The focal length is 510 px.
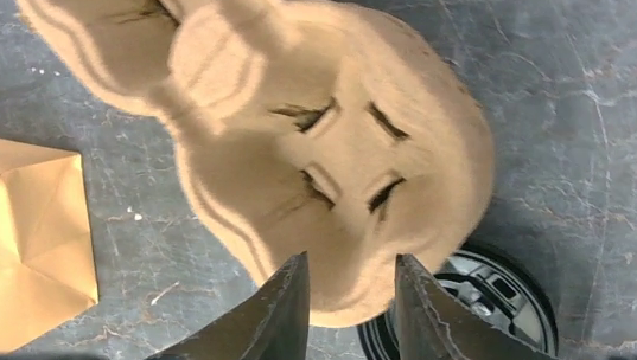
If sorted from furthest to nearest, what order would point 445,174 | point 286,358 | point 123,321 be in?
1. point 123,321
2. point 445,174
3. point 286,358

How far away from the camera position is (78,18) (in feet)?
0.734

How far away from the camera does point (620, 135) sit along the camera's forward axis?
0.666 feet

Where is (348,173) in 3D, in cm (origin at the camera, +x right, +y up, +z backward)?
(1.3, 0.3, -22.3)

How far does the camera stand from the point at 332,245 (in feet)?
0.697

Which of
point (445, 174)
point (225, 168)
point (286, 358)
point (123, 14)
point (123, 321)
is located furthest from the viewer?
point (123, 321)

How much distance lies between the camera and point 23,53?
347mm

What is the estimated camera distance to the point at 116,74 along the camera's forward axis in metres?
0.217

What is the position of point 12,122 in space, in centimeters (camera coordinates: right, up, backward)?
(-20.9, 3.9, -36.9)

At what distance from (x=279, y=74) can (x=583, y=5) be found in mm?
123

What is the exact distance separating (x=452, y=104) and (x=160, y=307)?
264 mm

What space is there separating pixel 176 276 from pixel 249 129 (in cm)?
15.8

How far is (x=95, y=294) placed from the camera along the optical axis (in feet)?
1.219

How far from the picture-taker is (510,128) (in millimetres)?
222

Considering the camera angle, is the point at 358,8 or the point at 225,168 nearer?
the point at 358,8

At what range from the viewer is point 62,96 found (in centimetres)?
34.1

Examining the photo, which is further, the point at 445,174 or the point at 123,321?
the point at 123,321

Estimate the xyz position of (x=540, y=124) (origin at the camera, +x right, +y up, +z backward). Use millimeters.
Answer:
(96, 24, -216)

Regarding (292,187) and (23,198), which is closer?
(292,187)

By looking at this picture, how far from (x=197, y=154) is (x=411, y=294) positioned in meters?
0.124

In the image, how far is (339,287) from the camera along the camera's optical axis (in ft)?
0.626

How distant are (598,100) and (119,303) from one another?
0.326 meters

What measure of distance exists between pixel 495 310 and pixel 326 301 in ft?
0.275
